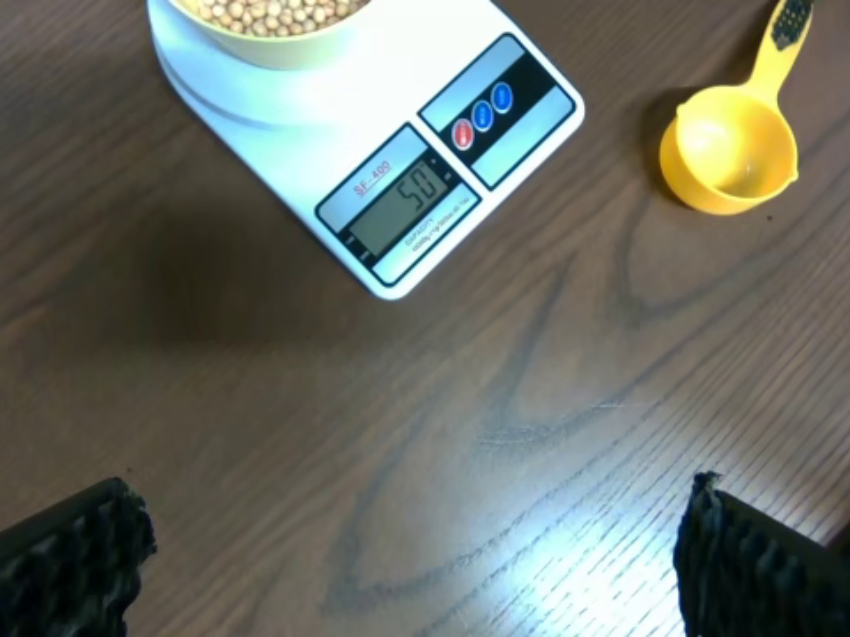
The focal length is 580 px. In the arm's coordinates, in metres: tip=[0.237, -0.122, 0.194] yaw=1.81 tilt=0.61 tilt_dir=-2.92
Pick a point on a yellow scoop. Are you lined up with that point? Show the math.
Yellow scoop: pixel (728, 151)
Where the gripper would land if it went straight down: (408, 444)
Gap right in the image ≈ 0.170 m
Gap up in the image ≈ 0.157 m
Image right, in the arm's axes = (cos(yaw), sin(yaw)) = (cos(1.81), sin(1.81)) = (-0.237, 0.972)
Image up, in the arm's axes = (-sin(yaw), cos(yaw)) = (-0.972, -0.237)
Move = gap right * image right + gap up * image up = 0.170 * (-0.237, 0.972) + 0.157 * (-0.972, -0.237) = (-0.193, 0.128) m
Target = tip + move = (0.237, -0.122) + (-0.193, 0.128) = (0.044, 0.006) m
Distance to move = sqrt((-0.193)^2 + 0.128^2) = 0.232 m
Lined up (within 0.02 m)? 0.232 >= 0.02, so no
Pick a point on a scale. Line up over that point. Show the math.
Scale: pixel (399, 138)
Where the gripper would land if it went straight down: (408, 444)
Gap right in the image ≈ -0.008 m
Gap up in the image ≈ 0.153 m
Image right, in the arm's axes = (cos(yaw), sin(yaw)) = (cos(1.81), sin(1.81)) = (-0.237, 0.972)
Image up, in the arm's axes = (-sin(yaw), cos(yaw)) = (-0.972, -0.237)
Move = gap right * image right + gap up * image up = -0.008 * (-0.237, 0.972) + 0.153 * (-0.972, -0.237) = (-0.147, -0.044) m
Target = tip + move = (0.237, -0.122) + (-0.147, -0.044) = (0.090, -0.166) m
Distance to move = sqrt((-0.147)^2 + (-0.044)^2) = 0.153 m
Lined up before the move (within 0.02 m)? 0.153 >= 0.02, so no
